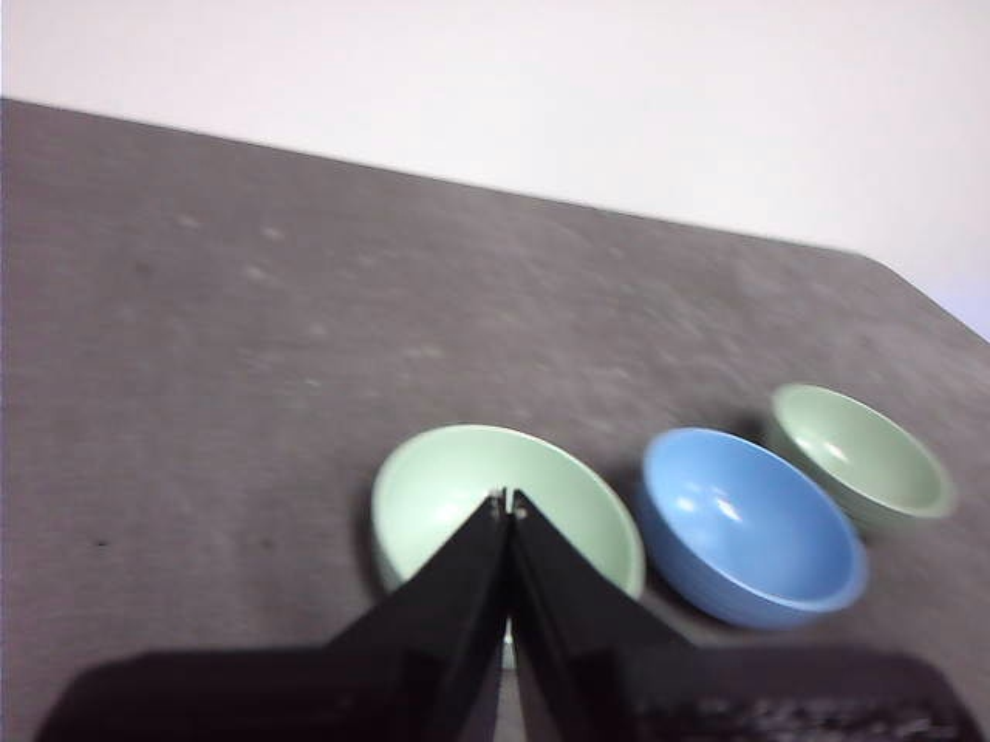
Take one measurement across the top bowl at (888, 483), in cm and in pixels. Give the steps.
Real span ≈ 14.0 cm
Opposite edges: (782, 386), (928, 520)
Span in pixels = √((928 - 782)² + (520 - 386)²) = 198 px
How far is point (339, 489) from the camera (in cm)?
40.4
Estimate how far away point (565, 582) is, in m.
0.094
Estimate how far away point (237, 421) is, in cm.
42.0
